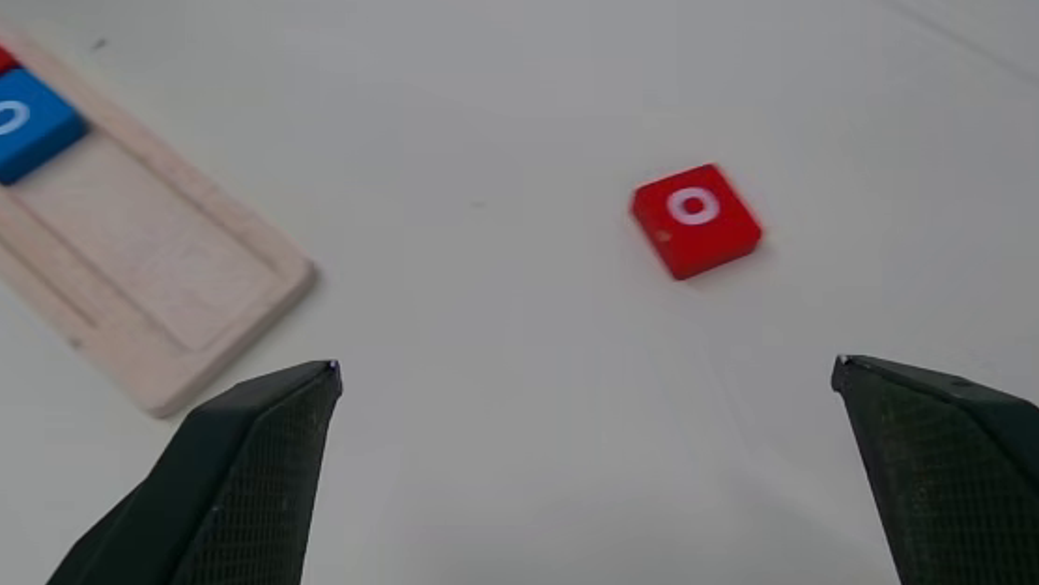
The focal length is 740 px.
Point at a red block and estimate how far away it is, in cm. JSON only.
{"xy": [692, 214], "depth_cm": 23.2}
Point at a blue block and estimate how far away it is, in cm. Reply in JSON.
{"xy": [10, 124], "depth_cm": 24.6}
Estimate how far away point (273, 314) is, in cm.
22.5
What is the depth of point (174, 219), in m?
0.242
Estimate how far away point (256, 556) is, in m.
0.071
